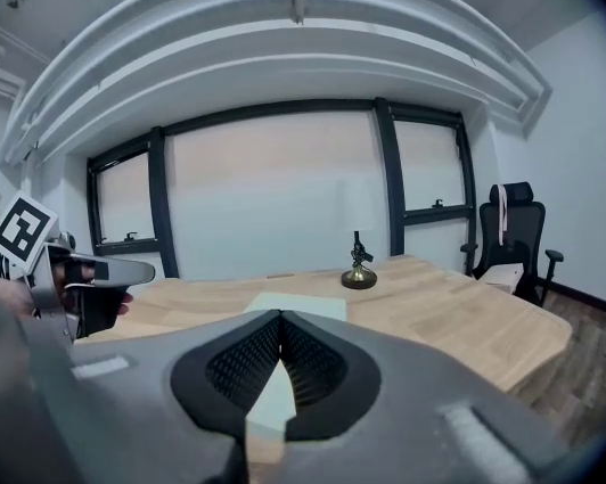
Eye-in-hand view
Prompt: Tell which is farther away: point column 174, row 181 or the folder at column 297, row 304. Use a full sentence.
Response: Between point column 174, row 181 and the folder at column 297, row 304, the greater distance from the camera belongs to point column 174, row 181.

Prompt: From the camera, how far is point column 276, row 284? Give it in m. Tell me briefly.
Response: The depth of point column 276, row 284 is 0.686 metres.

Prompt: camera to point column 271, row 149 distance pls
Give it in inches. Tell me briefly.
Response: The depth of point column 271, row 149 is 40.9 inches.

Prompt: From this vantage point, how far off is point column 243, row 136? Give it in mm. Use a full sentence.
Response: From the lens, point column 243, row 136 is about 1002 millimetres away.

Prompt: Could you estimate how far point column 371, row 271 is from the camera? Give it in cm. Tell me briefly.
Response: Point column 371, row 271 is at a depth of 71.3 centimetres.

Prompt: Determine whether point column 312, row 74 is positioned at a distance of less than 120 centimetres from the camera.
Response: Yes.

